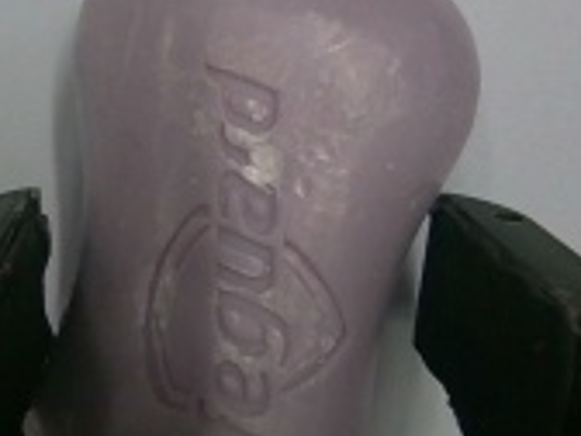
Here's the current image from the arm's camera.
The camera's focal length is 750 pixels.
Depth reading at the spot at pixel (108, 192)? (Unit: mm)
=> The camera is 77 mm from the spot at pixel (108, 192).
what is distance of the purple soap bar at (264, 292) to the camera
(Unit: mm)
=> About 80 mm from the camera.
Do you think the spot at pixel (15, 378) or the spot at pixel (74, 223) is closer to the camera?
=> The spot at pixel (15, 378) is closest.
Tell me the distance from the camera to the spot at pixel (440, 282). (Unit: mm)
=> It's about 95 mm away.
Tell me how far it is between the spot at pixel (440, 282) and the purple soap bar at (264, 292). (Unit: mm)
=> Just about 25 mm.
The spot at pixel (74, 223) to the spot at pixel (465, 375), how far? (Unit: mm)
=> About 59 mm.
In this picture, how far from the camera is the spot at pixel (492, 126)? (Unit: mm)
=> Depth: 121 mm.
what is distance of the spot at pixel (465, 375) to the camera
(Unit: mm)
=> It's about 90 mm away.
